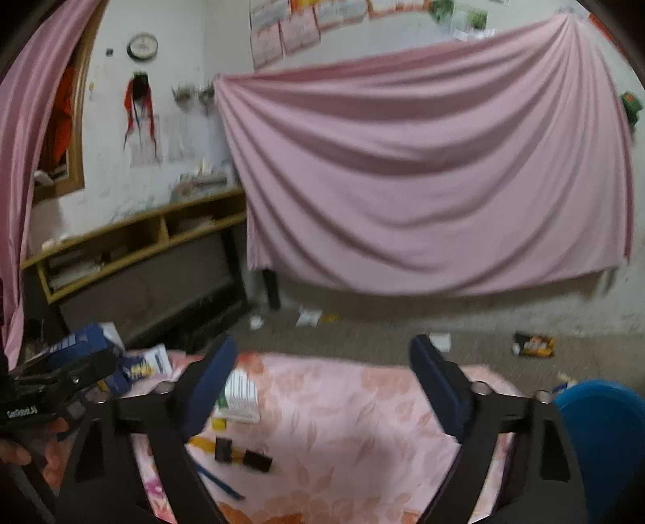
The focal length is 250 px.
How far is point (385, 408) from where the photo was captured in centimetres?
20.5

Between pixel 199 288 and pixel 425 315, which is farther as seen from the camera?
pixel 199 288

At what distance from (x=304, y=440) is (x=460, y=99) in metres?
0.989

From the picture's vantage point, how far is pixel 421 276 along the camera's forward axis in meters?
0.872

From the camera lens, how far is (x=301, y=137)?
0.922 metres

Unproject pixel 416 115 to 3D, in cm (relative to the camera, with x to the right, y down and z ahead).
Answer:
(34.4, -54.4, 70.8)

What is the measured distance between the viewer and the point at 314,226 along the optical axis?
101.3 cm

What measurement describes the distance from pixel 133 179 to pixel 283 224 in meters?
0.797

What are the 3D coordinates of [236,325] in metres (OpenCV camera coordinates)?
(-0.459, 0.312, 1.296)

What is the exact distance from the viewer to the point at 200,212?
104.3 centimetres

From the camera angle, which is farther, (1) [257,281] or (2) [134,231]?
(1) [257,281]

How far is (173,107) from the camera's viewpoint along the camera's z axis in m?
0.980

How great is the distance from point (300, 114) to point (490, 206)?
0.822 metres

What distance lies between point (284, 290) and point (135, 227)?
85.8 centimetres

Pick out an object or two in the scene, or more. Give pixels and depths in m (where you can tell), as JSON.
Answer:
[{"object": "blue bin", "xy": [605, 435]}, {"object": "wrapper", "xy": [239, 396], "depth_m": 0.233}, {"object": "clips", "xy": [241, 453], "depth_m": 0.170}, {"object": "blue strip", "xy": [219, 484]}, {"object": "dark packet", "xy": [534, 344]}]

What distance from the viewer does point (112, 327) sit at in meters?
0.290

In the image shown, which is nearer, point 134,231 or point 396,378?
point 396,378

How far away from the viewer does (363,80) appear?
2.362 feet
